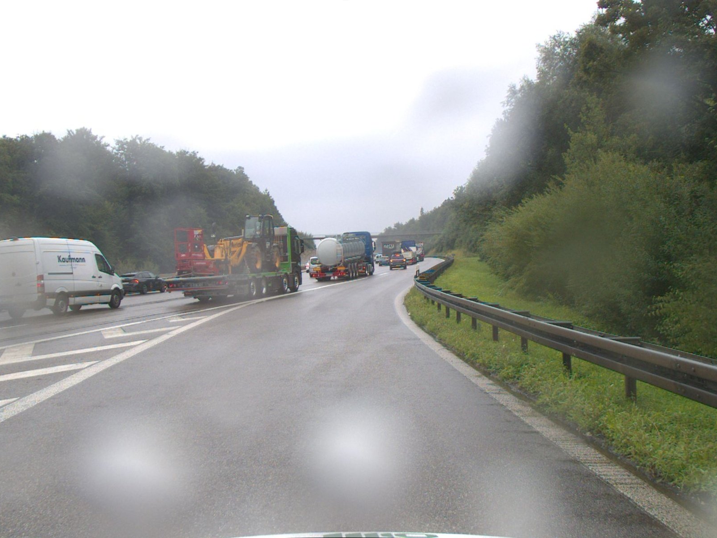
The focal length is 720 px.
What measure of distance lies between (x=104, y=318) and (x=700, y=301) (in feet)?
55.2

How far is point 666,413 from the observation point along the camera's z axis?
252 inches

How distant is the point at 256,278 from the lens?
31008 millimetres

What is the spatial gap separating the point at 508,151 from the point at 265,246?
22052 mm

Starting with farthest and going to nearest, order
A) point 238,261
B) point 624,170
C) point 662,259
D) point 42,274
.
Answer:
point 238,261
point 42,274
point 624,170
point 662,259

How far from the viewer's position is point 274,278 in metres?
33.8

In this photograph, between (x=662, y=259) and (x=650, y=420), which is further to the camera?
(x=662, y=259)

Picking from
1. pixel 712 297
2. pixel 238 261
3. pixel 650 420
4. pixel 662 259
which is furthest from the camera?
pixel 238 261

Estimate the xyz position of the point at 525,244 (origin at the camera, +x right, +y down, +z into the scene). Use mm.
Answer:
(7079, -1004, 30770)

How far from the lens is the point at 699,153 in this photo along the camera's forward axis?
56.1ft

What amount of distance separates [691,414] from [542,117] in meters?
42.1

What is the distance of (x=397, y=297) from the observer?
30.6 meters

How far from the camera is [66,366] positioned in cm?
1088

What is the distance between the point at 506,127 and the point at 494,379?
43.1 m

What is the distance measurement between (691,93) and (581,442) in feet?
40.3

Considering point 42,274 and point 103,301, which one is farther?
point 103,301

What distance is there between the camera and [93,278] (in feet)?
88.3

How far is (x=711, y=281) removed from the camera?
15215 millimetres

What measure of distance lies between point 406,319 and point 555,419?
12.5 metres

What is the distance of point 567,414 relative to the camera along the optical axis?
7314mm

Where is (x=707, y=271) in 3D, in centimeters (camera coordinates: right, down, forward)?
(646, 5, 1355)

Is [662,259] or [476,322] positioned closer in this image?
[476,322]

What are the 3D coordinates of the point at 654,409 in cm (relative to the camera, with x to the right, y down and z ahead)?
(288, 130, 712)
